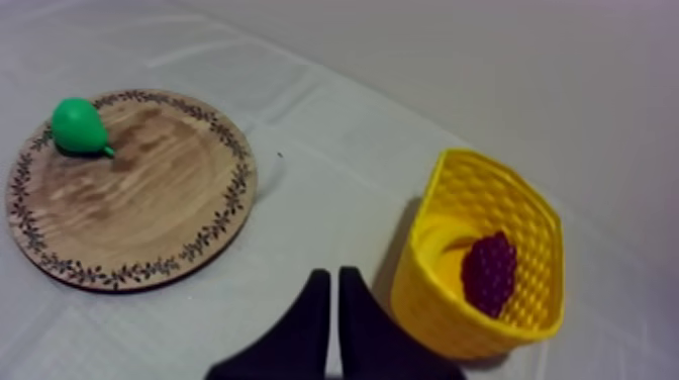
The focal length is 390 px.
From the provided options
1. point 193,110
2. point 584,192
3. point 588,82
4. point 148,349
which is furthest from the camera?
point 584,192

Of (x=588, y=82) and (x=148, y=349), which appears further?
(x=588, y=82)

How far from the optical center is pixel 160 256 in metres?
0.34

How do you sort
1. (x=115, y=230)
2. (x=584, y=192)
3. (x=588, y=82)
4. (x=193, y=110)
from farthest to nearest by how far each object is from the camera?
(x=584, y=192) > (x=588, y=82) > (x=193, y=110) > (x=115, y=230)

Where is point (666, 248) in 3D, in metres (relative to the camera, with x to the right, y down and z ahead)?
(0.656, 0.117, 0.616)

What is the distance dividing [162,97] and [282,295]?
322 mm

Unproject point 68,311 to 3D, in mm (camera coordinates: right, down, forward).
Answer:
(-252, 107, 273)

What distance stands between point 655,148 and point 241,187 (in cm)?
67.1

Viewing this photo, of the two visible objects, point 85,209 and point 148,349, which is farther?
point 85,209

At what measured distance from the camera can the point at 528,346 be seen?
416 millimetres

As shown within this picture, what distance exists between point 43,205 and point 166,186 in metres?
0.14

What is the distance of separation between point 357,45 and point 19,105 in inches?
21.45

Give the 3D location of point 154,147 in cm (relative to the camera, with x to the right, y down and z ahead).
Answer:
(-23.7, -5.4, 43.0)

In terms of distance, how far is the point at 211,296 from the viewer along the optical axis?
33.9 centimetres

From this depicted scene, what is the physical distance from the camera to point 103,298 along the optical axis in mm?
295

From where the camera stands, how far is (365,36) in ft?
2.05

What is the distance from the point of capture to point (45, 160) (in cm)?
35.8

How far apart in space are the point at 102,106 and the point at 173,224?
223 mm

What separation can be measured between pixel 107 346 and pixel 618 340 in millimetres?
658

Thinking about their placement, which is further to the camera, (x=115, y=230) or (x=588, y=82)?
(x=588, y=82)

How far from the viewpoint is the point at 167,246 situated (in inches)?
13.76

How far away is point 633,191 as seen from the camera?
1.940ft

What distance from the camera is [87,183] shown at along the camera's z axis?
365 mm
